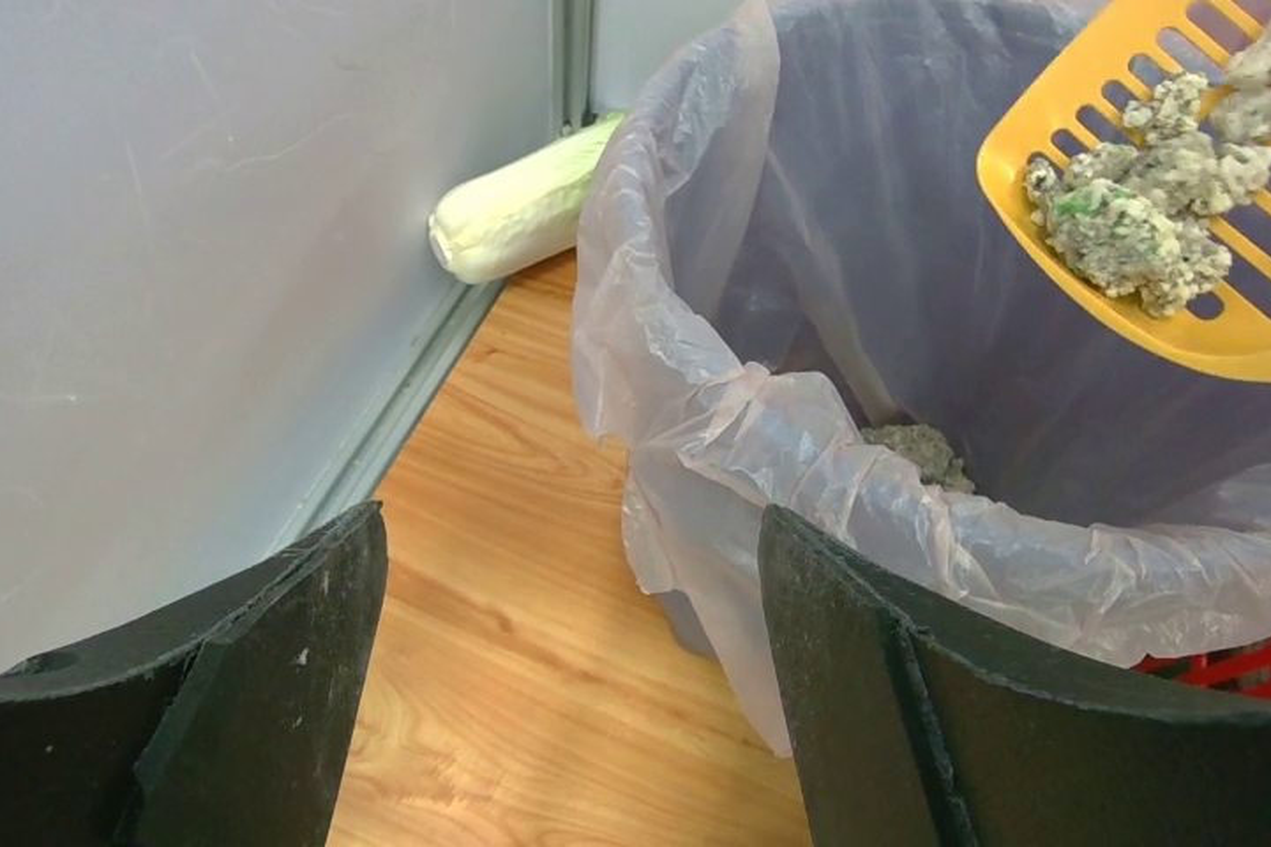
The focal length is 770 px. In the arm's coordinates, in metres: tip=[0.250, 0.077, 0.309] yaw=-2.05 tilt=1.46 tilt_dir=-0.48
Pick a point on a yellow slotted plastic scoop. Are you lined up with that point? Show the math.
Yellow slotted plastic scoop: at (1233, 344)
Spot straight below the gripper: (571, 775)
Error right in the picture: about 0.171 m
Error up in the picture: about 0.059 m
Picture right, in the arm's axes = (cos(yaw), sin(yaw)) = (cos(-2.05), sin(-2.05)) = (-0.461, -0.887)
Picture up, in the arm's axes = (-sin(yaw), cos(yaw)) = (0.887, -0.461)
Move = error right * picture right + error up * picture up = 0.171 * (-0.461, -0.887) + 0.059 * (0.887, -0.461) = (-0.026, -0.179) m
Goal = tip + move = (0.250, 0.077) + (-0.026, -0.179) = (0.224, -0.102) m
Length of the move = sqrt((-0.026)^2 + (-0.179)^2) = 0.181 m
Lined up (within 0.02 m)? 0.181 >= 0.02, so no
